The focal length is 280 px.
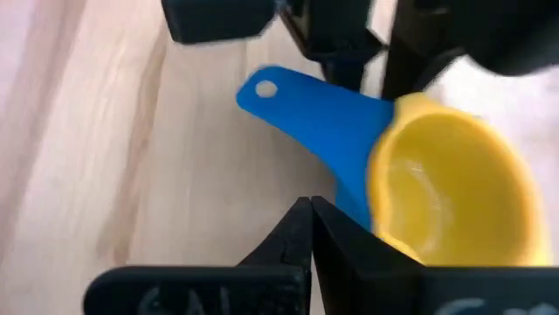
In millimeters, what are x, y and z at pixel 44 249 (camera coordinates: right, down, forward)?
(-102, 39, 121)

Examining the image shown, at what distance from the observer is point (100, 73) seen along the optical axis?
0.493ft

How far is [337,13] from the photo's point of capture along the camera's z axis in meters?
0.107

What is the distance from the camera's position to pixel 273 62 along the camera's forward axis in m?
0.176

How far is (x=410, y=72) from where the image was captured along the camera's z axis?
135 mm

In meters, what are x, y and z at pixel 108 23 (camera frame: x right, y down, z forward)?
(-0.099, -0.079, 0.161)

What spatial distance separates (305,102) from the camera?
0.410 ft

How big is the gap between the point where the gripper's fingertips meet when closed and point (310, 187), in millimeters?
46

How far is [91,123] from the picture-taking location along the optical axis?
0.463 ft

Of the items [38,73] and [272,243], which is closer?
[272,243]

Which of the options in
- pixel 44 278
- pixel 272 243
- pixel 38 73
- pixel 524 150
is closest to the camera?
pixel 272 243

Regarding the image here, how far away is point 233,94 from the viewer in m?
0.163

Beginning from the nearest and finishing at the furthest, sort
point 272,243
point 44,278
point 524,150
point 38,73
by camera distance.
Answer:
point 272,243, point 44,278, point 38,73, point 524,150

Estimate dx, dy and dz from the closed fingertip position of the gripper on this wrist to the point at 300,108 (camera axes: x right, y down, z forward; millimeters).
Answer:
(-2, -41, 15)

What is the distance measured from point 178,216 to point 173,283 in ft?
0.356

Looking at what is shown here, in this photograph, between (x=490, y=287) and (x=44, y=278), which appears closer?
(x=490, y=287)

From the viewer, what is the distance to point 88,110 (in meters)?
0.143

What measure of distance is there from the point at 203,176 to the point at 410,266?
0.111 meters

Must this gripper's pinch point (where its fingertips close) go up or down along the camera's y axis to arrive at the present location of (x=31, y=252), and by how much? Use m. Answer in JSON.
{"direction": "down", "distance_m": 0.021}

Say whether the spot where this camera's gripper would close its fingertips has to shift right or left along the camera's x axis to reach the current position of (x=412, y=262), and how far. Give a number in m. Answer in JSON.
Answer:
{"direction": "right", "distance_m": 0.017}

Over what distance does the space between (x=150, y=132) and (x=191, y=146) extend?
0.022 metres

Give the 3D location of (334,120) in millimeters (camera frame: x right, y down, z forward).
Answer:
(23, -17, 120)

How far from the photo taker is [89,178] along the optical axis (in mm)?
133

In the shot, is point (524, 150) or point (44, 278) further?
point (524, 150)

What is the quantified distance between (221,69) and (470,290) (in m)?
0.160

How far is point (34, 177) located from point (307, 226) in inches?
5.16

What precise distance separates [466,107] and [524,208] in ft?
0.343
